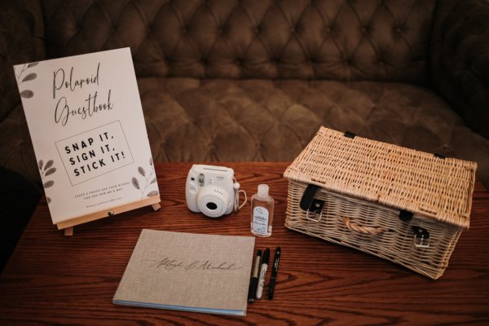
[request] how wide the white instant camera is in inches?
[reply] 4.5
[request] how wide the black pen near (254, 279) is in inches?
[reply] 0.5
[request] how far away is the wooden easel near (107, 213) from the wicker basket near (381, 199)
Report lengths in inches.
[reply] 23.1
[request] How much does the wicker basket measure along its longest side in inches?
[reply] 15.6
